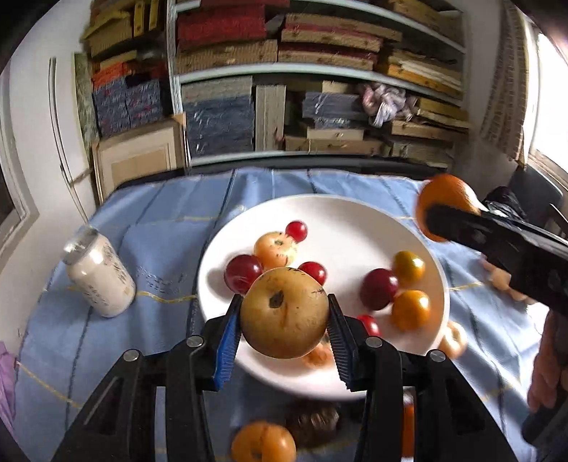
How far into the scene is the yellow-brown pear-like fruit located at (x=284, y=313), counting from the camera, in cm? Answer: Maybe 8.9 cm.
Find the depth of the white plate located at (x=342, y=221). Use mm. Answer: Depth: 298 mm.
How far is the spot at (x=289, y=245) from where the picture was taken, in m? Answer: Looks like 0.232 m.
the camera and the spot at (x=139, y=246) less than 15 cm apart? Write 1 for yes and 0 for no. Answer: 0
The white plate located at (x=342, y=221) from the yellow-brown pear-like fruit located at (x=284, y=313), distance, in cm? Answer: roughly 22.9 cm
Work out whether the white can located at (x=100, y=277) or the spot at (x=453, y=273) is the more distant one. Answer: I'd go with the spot at (x=453, y=273).
